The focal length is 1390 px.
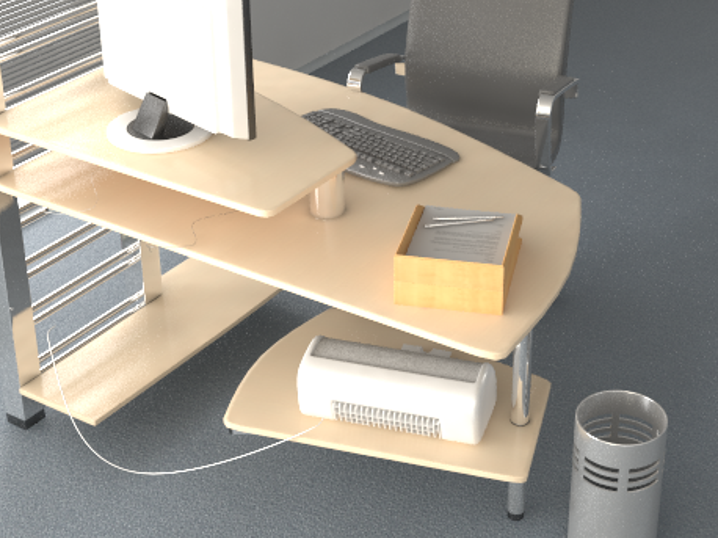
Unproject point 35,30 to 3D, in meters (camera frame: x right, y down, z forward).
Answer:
(-0.78, -0.58, 3.41)

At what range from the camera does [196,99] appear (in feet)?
10.2

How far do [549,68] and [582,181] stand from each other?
1041 millimetres

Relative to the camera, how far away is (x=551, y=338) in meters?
4.09

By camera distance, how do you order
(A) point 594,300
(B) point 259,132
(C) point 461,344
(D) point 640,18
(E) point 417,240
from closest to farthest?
(C) point 461,344 → (E) point 417,240 → (B) point 259,132 → (A) point 594,300 → (D) point 640,18

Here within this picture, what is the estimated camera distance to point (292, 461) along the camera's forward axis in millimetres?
3630

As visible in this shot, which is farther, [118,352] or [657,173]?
[657,173]

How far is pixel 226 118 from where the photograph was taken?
3.08m

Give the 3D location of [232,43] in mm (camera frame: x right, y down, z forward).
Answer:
(-270, -484, 2980)

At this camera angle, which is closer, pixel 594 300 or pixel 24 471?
pixel 24 471

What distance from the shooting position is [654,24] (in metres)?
6.34

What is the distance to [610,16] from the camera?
644 centimetres

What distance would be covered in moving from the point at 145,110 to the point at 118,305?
3.01 ft

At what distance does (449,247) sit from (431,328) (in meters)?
0.22

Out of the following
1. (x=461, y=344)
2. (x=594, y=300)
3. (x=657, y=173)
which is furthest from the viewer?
(x=657, y=173)

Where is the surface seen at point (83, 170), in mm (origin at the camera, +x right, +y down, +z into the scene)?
(-667, -243, 3446)

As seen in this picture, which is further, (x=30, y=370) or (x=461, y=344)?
(x=30, y=370)

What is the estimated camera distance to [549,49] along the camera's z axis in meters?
3.97

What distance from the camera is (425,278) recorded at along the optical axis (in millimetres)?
2837

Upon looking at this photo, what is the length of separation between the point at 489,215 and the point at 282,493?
0.95 m

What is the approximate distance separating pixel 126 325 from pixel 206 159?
37.7 inches

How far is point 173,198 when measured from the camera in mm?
3309

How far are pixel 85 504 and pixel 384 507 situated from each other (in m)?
0.73
